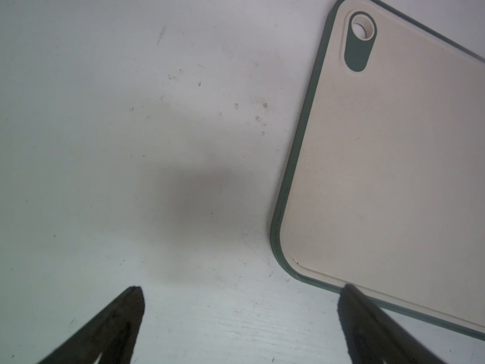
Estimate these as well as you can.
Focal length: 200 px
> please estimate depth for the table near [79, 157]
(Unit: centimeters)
15.8 cm
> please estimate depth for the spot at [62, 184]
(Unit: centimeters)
15.4 cm
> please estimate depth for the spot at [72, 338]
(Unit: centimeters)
6.4 cm
